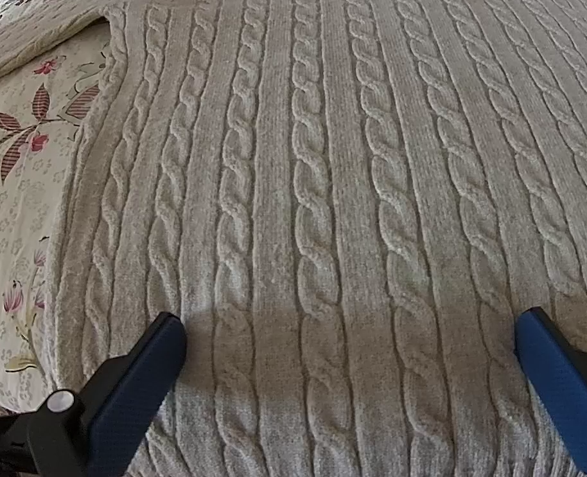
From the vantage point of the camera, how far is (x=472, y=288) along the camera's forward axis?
107mm

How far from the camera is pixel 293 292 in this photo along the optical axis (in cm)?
11.5

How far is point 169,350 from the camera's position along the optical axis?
103 mm

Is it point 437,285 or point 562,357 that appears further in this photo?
point 437,285

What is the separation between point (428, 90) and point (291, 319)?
10.6cm

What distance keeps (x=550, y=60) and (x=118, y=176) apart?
0.672 feet

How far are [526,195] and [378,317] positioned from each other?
0.221 feet

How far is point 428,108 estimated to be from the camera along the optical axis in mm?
141

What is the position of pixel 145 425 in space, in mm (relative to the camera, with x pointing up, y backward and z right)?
(-46, -86, -38)

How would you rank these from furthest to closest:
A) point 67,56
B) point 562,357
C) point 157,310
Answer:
point 67,56 > point 157,310 > point 562,357

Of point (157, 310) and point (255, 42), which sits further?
point (255, 42)

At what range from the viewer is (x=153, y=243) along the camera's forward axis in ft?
0.422

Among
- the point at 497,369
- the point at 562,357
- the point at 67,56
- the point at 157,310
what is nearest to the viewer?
the point at 562,357

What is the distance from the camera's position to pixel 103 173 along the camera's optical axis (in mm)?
146

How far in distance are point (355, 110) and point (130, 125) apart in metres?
0.097

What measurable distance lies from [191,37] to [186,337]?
0.153 metres

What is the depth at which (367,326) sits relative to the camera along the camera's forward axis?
0.108 metres

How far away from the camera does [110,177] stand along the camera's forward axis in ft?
0.478

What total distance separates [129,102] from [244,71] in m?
0.057

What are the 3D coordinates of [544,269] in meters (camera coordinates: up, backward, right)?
(-0.011, -0.105, 0.078)

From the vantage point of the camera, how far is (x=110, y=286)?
0.123 metres

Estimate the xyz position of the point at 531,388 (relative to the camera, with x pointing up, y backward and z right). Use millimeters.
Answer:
(-44, -91, 65)

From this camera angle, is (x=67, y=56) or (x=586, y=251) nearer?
(x=586, y=251)
